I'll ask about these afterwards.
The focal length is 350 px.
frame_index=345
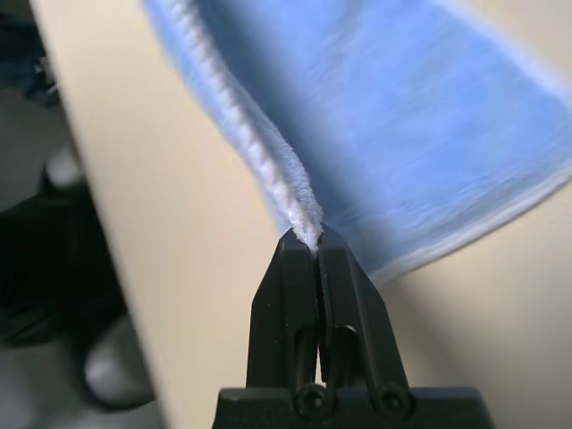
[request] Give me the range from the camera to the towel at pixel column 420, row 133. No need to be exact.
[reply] 17 centimeters
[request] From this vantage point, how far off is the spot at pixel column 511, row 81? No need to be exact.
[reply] 15 centimeters
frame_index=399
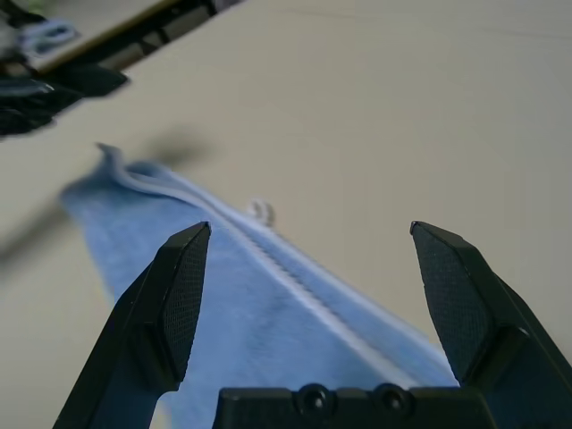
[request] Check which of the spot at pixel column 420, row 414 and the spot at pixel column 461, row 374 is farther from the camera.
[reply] the spot at pixel column 461, row 374
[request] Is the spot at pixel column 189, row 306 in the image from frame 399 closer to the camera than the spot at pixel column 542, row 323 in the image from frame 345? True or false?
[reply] true
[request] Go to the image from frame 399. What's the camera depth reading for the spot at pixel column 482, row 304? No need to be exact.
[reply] 8 centimeters
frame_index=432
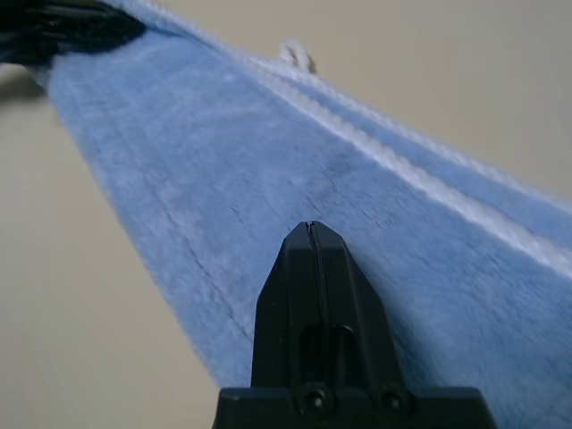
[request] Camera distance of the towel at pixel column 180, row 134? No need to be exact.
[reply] 19 centimeters
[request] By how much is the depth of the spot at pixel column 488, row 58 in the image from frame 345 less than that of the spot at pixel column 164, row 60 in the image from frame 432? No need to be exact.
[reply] 7 centimeters
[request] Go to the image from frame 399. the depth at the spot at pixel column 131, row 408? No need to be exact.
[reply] 7 centimeters
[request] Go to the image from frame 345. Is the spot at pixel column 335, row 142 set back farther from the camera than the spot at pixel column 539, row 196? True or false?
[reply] true
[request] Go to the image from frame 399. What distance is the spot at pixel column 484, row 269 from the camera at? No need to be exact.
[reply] 9 centimeters
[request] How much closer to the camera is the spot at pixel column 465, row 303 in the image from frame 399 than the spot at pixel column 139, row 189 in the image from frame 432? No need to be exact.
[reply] 9 centimeters
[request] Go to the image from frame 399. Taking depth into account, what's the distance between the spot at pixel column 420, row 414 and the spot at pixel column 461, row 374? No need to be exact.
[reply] 3 centimeters
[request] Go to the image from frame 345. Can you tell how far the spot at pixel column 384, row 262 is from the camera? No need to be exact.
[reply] 16 centimeters
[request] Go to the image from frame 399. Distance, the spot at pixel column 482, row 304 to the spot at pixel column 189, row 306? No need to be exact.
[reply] 8 centimeters
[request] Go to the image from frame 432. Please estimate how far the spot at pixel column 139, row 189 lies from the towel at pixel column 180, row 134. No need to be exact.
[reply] 4 centimeters
